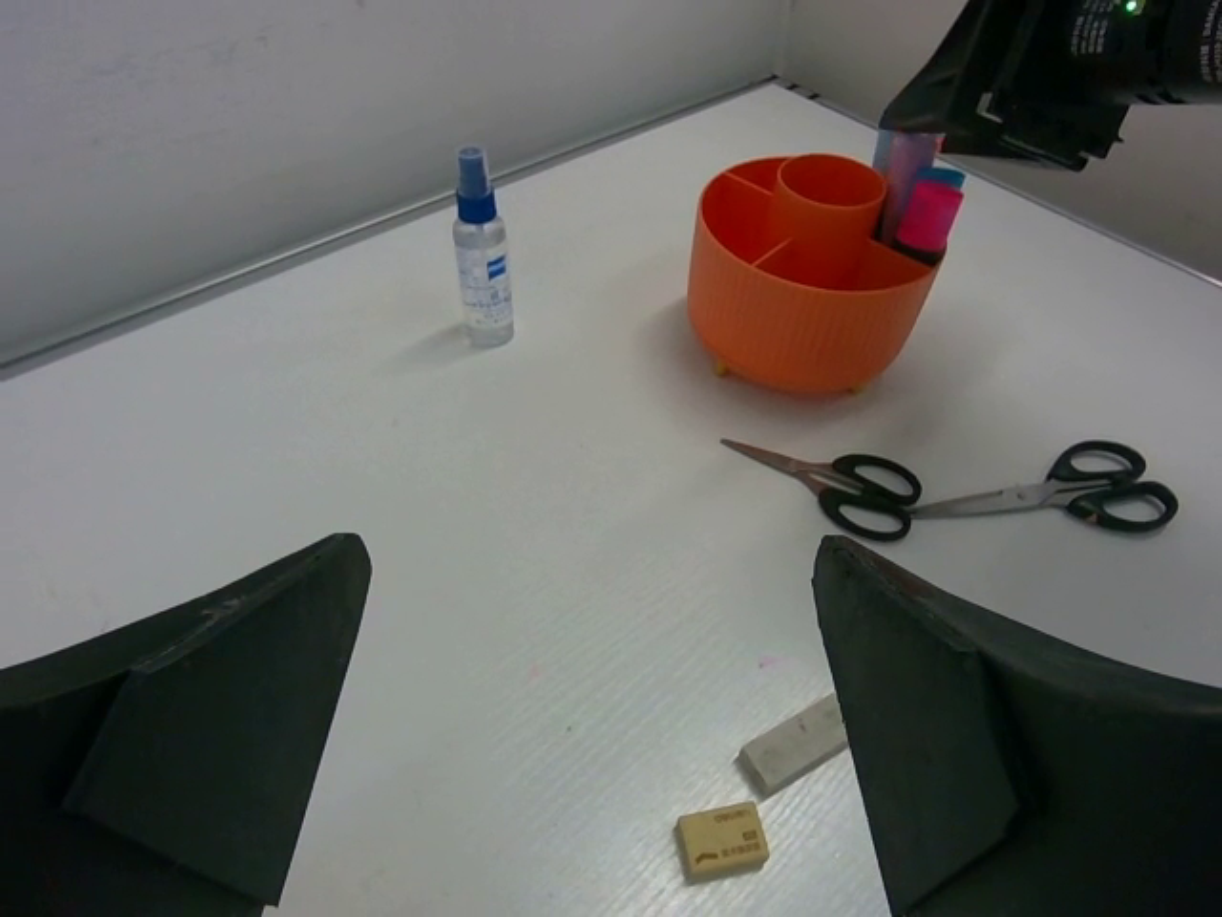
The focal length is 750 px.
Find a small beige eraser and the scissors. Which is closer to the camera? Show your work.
Small beige eraser: at (722, 841), depth ≈ 29.3 cm
Scissors: at (837, 482), depth ≈ 42.8 cm
Compare the depths: 29.3 < 42.8
Answer: small beige eraser
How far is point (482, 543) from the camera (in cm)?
39.4
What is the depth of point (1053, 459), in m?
0.449
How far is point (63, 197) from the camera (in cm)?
48.3
